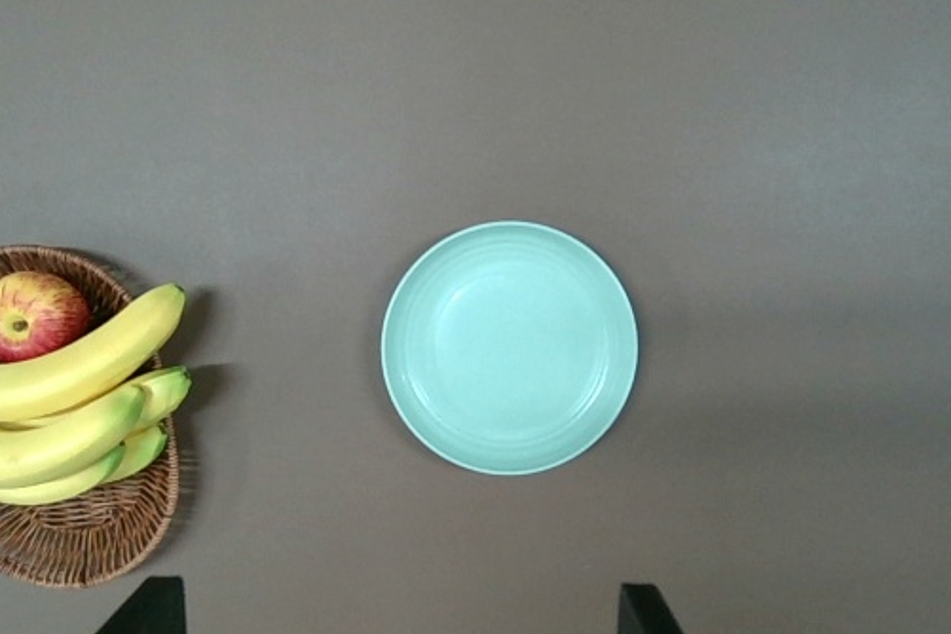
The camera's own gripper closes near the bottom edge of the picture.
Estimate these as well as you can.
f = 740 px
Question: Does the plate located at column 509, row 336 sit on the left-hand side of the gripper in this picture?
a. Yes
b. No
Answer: b

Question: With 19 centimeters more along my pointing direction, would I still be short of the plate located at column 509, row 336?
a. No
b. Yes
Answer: b

